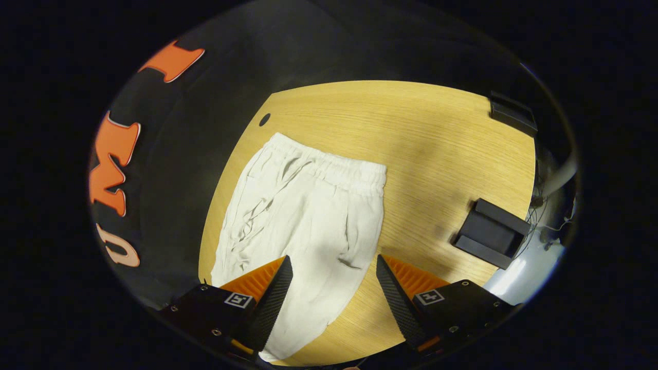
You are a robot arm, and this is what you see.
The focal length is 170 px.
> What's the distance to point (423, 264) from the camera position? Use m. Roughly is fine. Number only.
0.14
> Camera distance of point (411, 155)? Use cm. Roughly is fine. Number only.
18
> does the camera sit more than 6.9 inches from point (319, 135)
Yes
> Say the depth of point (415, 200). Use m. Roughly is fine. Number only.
0.16
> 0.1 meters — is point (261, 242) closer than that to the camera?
No
